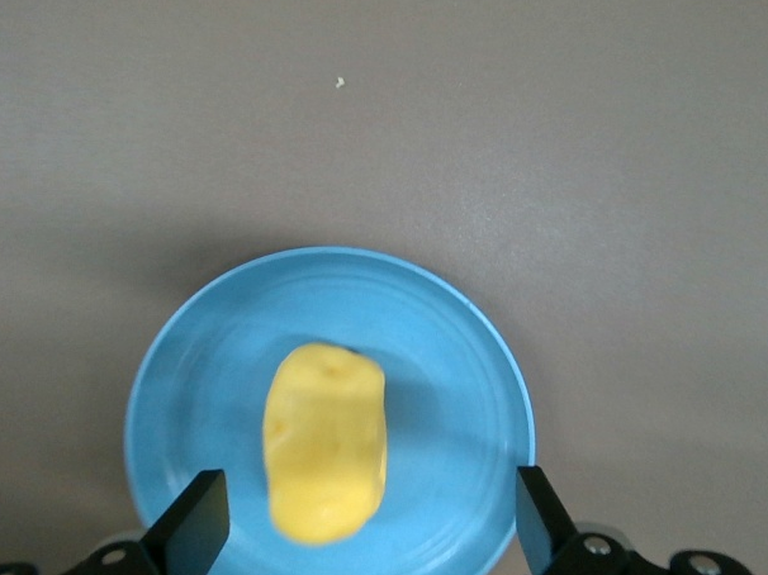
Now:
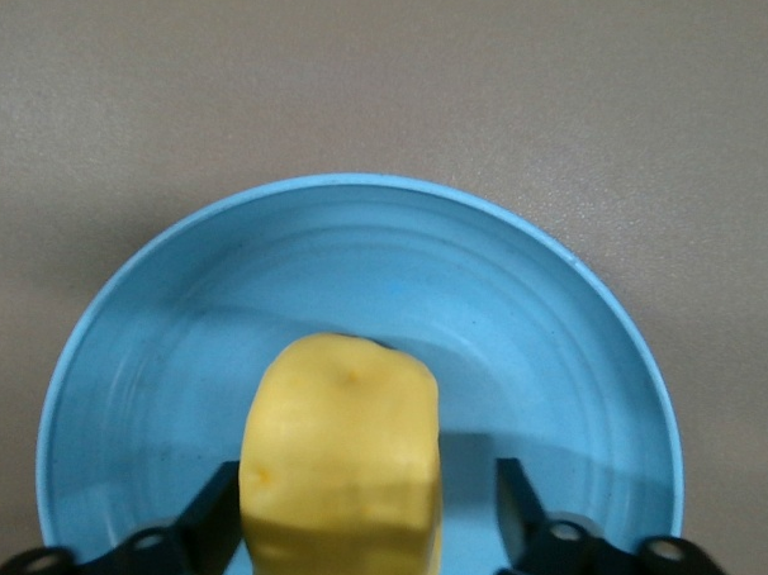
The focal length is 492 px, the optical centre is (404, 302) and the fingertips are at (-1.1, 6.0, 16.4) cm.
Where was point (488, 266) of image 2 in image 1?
[421, 303]
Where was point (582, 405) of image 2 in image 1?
[479, 392]
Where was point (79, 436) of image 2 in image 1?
[157, 398]
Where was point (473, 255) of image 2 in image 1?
[412, 295]
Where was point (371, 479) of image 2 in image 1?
[342, 428]
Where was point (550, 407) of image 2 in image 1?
[459, 391]
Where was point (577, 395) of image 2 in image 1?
[476, 385]
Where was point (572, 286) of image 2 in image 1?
[472, 319]
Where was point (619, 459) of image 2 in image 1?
[500, 422]
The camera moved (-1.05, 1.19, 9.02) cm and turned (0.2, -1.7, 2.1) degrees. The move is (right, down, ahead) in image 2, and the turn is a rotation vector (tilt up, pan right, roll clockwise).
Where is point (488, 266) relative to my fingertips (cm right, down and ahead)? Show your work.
In image 1: (421, 303)
Lens distortion: small
Corrected for the turn = (421, 303) rotated by (-0.2, 1.7, -2.1) degrees = (436, 304)
Disparity in x = 436 - 488 = -52 px
Pixels from centre = 436 - 404 = 32 px
Depth = (focal length × move right - pixels from centre × move ahead) / disparity = (492 × (-1.05) - 32 × 9.02) / (-52) = (-516.6 - 288.64) / (-52) = -805.24 / (-52) = 15.5 cm
Right of the camera = (x - centre x) × depth / focal length = (488 - 404) × 15.5 / 492 = 2.6 cm
Down from the camera = (y - centre y) × depth / focal length = (266 - 302) × 15.5 / 492 = -1.1 cm
Offset = (right, down, depth) - fingertips = (2.6, -1.1, 15.5) - (-1.1, 6.0, 16.4) = (3.7, -7.1, -0.9) cm
Between the fingers? no
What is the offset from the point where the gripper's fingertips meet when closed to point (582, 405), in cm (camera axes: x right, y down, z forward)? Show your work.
In image 1: (479, 392)
Lens distortion: small
Corrected for the turn = (479, 392) rotated by (-0.2, 1.7, -2.1) degrees = (497, 391)
Disparity in x = 497 - 582 = -85 px
Pixels from centre = 497 - 404 = 93 px
Depth = (focal length × move right - pixels from centre × move ahead) / disparity = (492 × (-1.05) - 93 × 9.02) / (-85) = (-516.6 - 838.86) / (-85) = -1355.46 / (-85) = 15.9 cm
Right of the camera = (x - centre x) × depth / focal length = (582 - 404) × 15.9 / 492 = 5.8 cm
Down from the camera = (y - centre y) × depth / focal length = (405 - 302) × 15.9 / 492 = 3.3 cm
Offset = (right, down, depth) - fingertips = (5.8, 3.3, 15.9) - (-1.1, 6.0, 16.4) = (6.9, -2.7, -0.5) cm
Between the fingers? no
